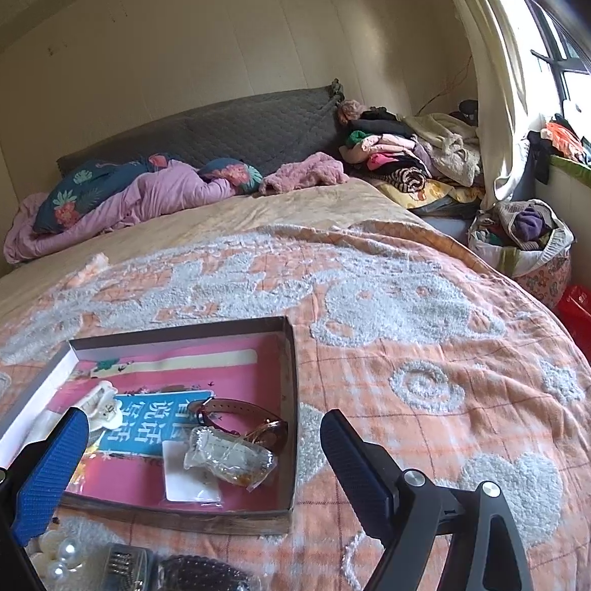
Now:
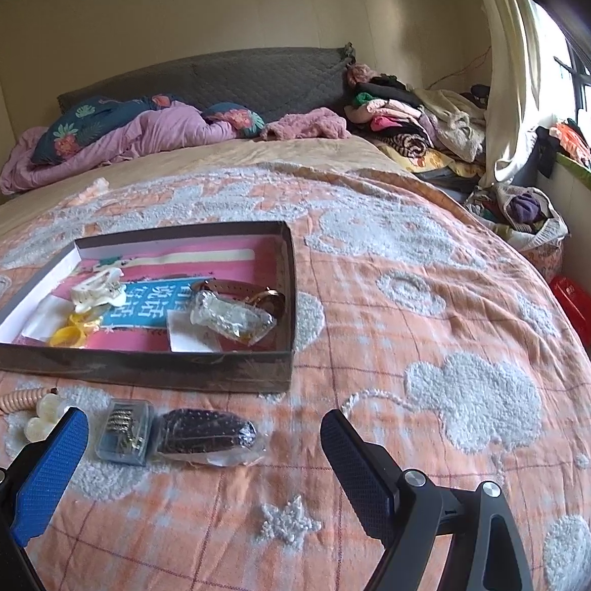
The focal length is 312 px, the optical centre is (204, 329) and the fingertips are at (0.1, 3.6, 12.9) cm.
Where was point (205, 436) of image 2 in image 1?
out of view
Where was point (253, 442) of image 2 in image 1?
out of view
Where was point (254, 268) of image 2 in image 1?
[256, 374]
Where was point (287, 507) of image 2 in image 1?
out of view
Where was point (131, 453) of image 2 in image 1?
out of view
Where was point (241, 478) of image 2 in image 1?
out of view
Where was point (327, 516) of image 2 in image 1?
out of view
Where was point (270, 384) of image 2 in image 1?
[270, 530]
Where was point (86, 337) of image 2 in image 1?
[83, 467]
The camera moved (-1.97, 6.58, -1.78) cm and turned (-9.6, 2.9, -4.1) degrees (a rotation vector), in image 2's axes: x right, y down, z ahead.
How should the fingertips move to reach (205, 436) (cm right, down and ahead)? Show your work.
Same point in image 1: out of view, so can't triangulate
Depth by eye: about 17.6 cm
Right of the camera: about 0.1 cm
Down from the camera: about 6.3 cm
Offset = (right, down, depth) - fingertips = (0.1, 6.3, 17.6) - (0.1, 3.6, 12.9) = (0.0, 2.7, 4.7) cm
Between the fingers? no
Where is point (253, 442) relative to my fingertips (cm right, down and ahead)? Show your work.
Same point in image 1: out of view, so can't triangulate
Depth by eye: about 16.9 cm
Right of the camera: about 2.8 cm
Down from the camera: about 6.5 cm
Offset = (right, down, depth) - fingertips = (2.8, 6.5, 16.9) - (0.1, 3.6, 12.9) = (2.7, 2.9, 4.0) cm
Between the fingers? no
